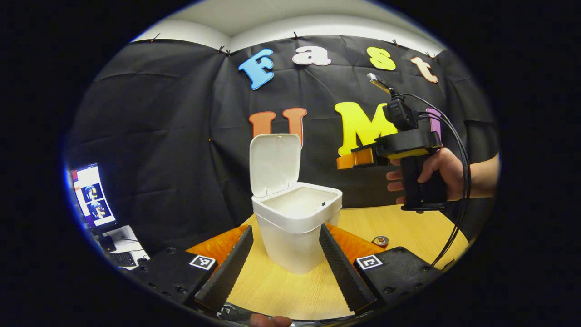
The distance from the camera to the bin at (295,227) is 27 cm.
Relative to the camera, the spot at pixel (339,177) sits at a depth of 70 cm.
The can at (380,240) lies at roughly 37 cm from the camera.
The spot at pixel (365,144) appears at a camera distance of 63 cm.
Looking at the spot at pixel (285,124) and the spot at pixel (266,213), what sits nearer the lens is the spot at pixel (266,213).
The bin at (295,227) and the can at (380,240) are 34 cm apart.
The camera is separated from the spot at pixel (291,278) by 34 cm.
